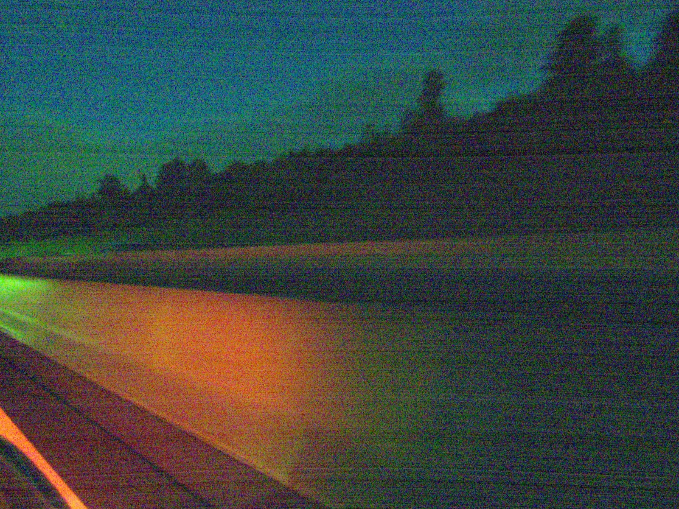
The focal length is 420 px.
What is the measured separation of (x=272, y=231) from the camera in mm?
44891

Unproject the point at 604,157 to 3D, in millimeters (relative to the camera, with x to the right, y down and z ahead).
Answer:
(18167, -6487, 28195)

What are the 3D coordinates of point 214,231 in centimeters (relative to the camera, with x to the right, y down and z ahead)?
(-1604, -291, 5522)

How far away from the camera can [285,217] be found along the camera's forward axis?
47287 millimetres

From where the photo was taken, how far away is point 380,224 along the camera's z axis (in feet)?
113

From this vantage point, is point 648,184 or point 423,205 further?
point 423,205

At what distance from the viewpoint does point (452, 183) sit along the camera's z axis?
35.4m

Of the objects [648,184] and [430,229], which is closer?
[648,184]

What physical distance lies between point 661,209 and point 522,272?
2327 centimetres

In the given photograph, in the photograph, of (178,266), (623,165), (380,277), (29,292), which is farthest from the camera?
(623,165)

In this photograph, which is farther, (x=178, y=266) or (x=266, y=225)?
(x=266, y=225)

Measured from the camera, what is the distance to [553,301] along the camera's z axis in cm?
262

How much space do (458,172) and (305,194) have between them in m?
16.9

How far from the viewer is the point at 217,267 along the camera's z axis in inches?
265

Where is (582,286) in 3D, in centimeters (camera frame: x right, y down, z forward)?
(191, 24, 325)

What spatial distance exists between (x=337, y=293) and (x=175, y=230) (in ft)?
213

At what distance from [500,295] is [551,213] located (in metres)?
24.8

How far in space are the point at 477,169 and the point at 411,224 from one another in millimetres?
8604

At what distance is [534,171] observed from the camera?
3094 centimetres

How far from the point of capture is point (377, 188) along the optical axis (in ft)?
139

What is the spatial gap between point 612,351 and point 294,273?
14.3 ft

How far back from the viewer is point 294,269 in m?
5.69

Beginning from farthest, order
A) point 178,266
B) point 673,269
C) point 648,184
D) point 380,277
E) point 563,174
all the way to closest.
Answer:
point 563,174 → point 648,184 → point 178,266 → point 380,277 → point 673,269
